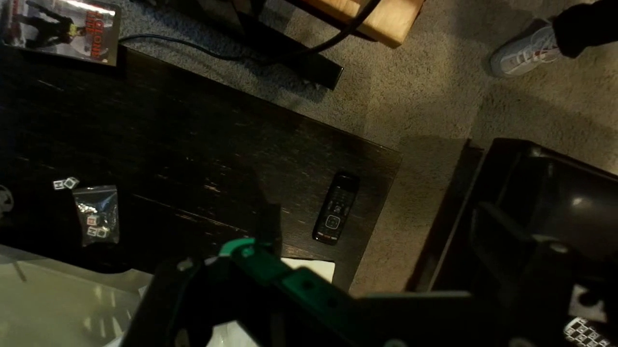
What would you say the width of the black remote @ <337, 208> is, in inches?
2.3in
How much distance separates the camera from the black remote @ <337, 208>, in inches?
29.6in
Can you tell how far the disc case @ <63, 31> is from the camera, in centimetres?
62.7cm
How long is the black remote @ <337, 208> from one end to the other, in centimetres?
16.1cm
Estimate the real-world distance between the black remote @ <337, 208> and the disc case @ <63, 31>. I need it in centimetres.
60.4cm
